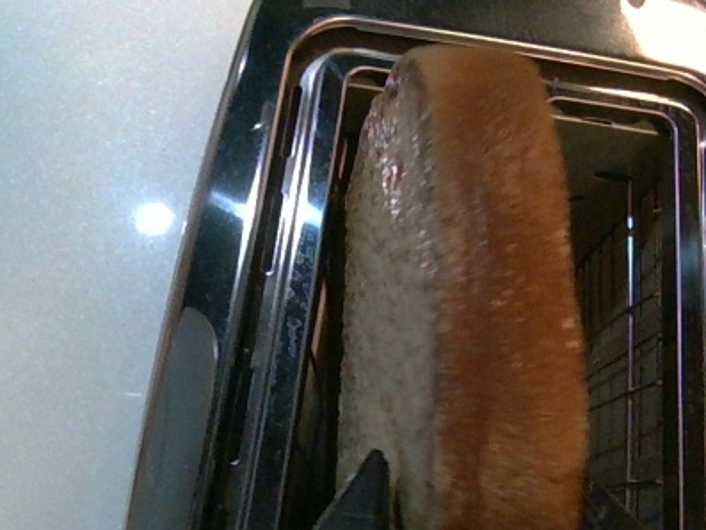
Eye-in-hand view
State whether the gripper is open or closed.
The gripper looks partly open, with its dark tips apart around the bottom of the bread.
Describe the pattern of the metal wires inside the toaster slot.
The wires form a grid of crossing vertical and horizontal lines.
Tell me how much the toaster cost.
I can't tell the toaster's price from a photo.
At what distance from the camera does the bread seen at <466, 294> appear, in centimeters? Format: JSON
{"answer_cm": 8.0}
